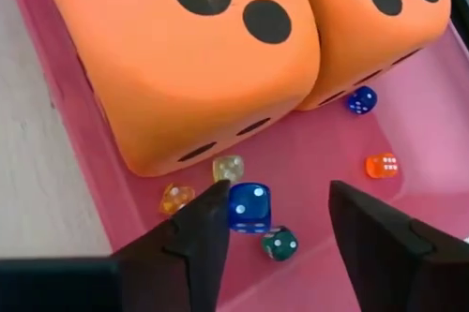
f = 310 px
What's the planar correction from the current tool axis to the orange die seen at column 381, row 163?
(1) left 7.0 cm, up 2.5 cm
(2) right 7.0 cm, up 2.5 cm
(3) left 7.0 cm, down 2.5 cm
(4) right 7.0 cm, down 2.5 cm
(4)
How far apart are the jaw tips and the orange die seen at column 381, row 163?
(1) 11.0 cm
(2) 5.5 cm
(1)
